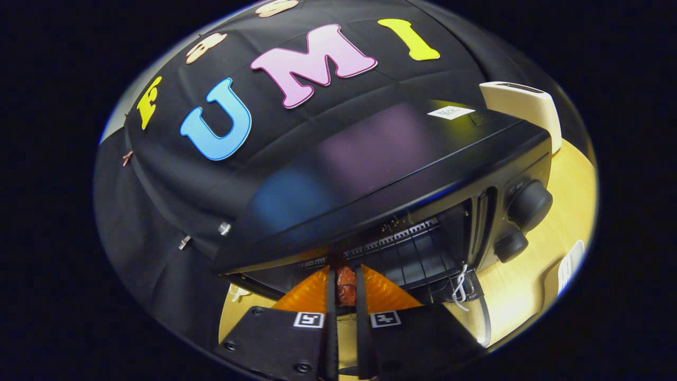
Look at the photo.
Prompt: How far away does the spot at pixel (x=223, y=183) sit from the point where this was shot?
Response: ~22.6 in

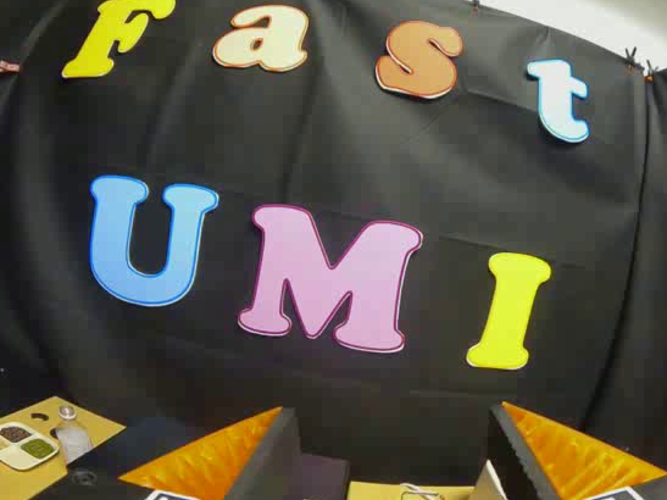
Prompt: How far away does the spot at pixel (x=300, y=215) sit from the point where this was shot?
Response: ~32.0 in

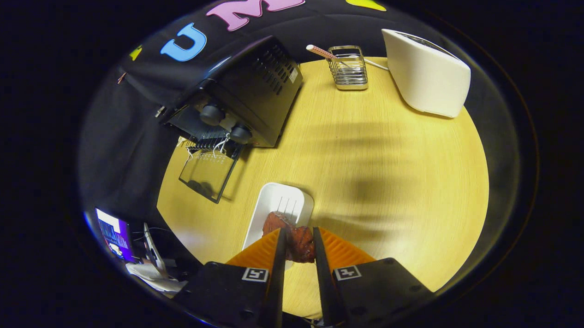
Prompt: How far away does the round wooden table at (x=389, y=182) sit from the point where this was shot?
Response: ~7.3 in

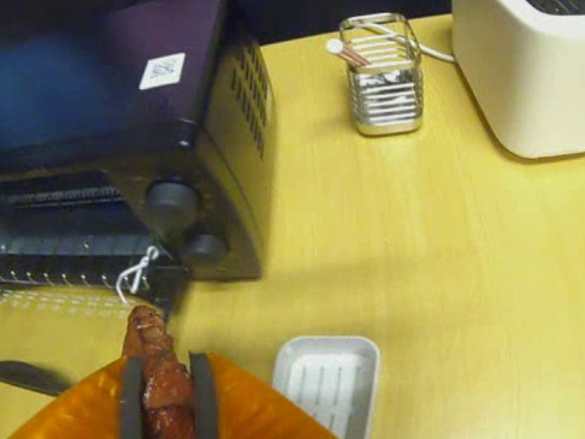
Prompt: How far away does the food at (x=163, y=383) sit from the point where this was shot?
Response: ~4.6 in

